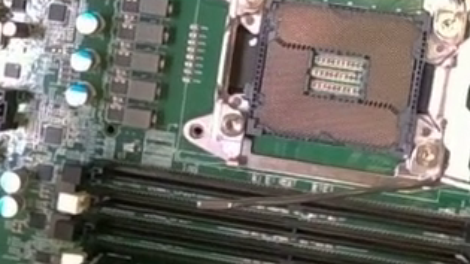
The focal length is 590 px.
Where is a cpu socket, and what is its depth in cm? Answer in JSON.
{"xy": [320, 70], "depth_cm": 21.4}
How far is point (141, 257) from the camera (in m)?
0.22
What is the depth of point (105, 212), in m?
0.22
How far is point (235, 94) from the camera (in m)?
0.21
